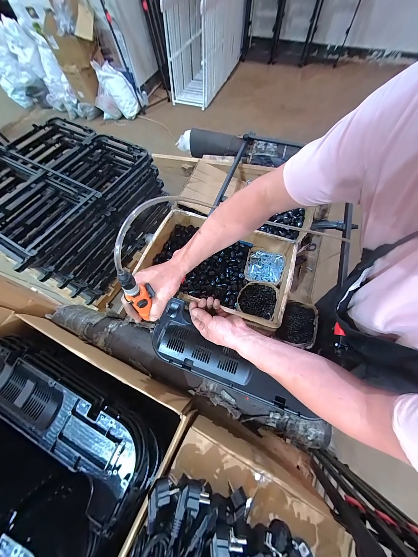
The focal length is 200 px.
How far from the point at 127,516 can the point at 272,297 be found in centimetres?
67.1

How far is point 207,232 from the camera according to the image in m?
0.408

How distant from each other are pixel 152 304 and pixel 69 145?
7.530 feet

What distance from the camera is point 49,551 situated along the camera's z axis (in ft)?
0.990

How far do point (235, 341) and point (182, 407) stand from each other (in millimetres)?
206

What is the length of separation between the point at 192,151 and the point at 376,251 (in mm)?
1127

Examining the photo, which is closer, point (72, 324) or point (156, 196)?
point (72, 324)

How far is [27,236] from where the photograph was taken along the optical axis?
4.614ft

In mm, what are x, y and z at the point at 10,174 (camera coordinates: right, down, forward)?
(-1577, -826, 1568)

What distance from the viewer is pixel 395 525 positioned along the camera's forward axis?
0.411 meters

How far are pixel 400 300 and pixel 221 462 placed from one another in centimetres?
44.5

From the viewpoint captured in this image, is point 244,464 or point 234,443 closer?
point 244,464

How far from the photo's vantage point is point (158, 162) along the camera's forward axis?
1.034 m

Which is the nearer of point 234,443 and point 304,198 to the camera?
point 304,198

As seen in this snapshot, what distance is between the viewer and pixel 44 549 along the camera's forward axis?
0.302 m

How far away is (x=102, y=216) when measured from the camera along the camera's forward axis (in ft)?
4.222

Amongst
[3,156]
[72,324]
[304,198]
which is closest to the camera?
[304,198]

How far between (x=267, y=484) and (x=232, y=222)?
53.0 centimetres

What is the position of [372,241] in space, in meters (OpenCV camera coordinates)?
(0.262, -0.060, 0.318)

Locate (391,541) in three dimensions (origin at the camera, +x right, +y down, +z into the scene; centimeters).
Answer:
(32.6, 47.1, 35.4)

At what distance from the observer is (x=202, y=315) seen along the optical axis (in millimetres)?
478

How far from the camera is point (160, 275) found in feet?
1.304

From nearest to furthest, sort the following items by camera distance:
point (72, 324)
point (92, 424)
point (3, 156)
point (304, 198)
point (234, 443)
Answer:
point (304, 198) → point (92, 424) → point (234, 443) → point (72, 324) → point (3, 156)
